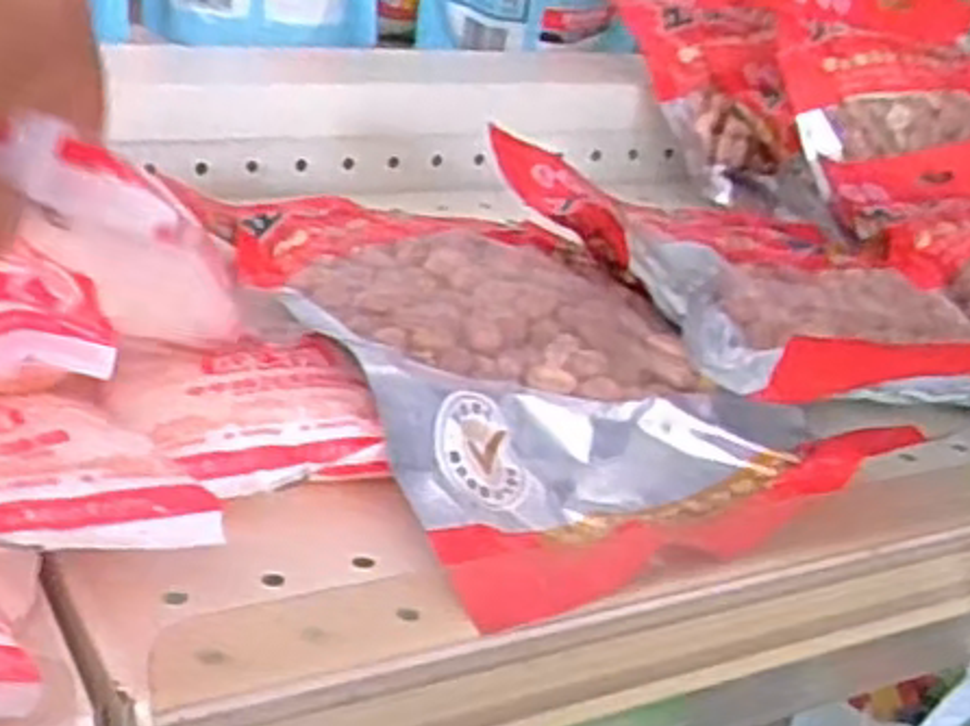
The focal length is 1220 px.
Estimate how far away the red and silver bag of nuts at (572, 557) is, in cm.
39.2
